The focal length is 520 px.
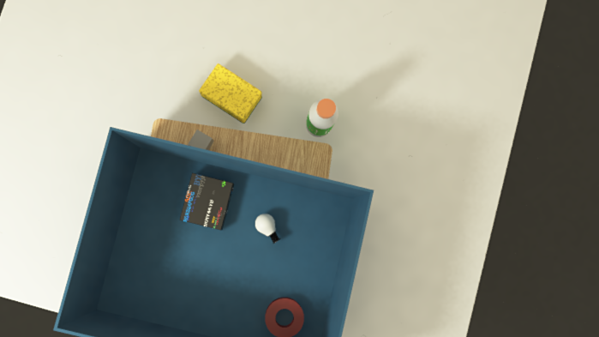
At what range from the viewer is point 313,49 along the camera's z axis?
0.961 m

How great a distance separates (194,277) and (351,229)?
0.945 feet

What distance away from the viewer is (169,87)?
0.937m

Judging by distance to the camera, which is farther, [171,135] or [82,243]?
[171,135]

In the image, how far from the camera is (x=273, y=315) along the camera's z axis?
0.880m

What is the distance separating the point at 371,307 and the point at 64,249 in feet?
1.803

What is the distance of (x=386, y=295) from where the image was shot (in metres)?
0.917

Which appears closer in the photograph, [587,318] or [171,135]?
[171,135]

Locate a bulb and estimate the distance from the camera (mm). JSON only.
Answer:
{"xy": [266, 226], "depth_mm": 883}

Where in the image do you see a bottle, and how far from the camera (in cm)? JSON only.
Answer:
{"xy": [321, 117], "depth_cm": 82.8}

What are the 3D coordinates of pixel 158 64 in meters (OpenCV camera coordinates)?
(-0.259, -0.189, 0.941)

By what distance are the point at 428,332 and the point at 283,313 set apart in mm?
260

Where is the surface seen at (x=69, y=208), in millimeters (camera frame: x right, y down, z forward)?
(-406, 71, 902)

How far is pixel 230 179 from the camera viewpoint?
92.1 cm

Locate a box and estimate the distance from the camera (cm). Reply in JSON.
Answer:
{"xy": [206, 201], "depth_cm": 88.5}

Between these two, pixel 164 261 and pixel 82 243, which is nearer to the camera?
pixel 82 243

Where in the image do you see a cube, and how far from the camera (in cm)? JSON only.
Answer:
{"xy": [200, 141], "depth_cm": 89.8}

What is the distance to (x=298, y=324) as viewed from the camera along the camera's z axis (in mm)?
881

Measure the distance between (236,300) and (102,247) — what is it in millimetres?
243

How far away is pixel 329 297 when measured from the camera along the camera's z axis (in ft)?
2.978

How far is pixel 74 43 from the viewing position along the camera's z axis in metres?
0.937
